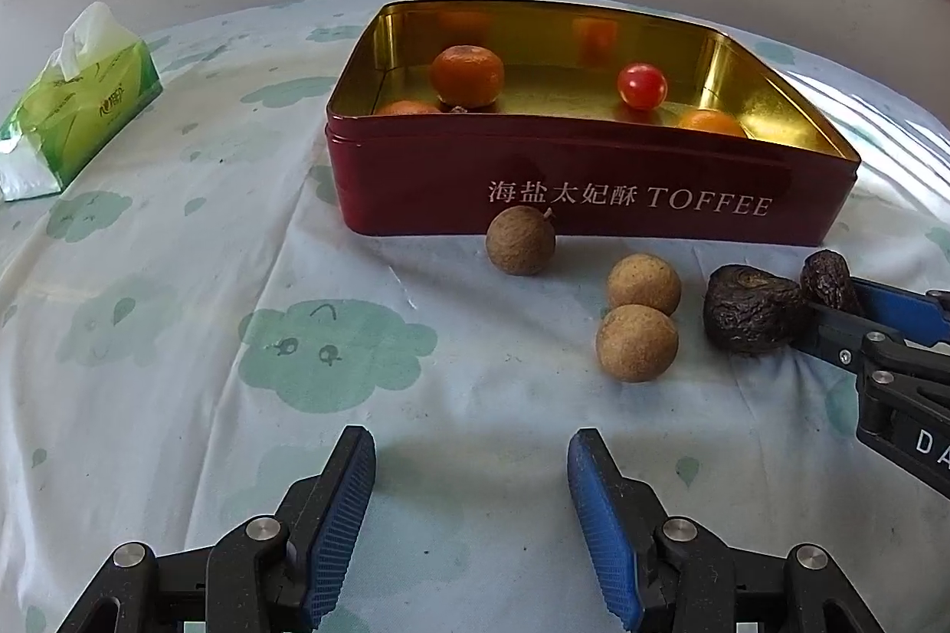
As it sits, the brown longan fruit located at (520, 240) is 2.1 cm tall.
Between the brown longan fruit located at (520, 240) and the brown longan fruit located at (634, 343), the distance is 5.2 cm.
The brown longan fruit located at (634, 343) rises 2.1 cm from the table.
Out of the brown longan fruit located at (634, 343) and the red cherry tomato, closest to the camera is the brown longan fruit.
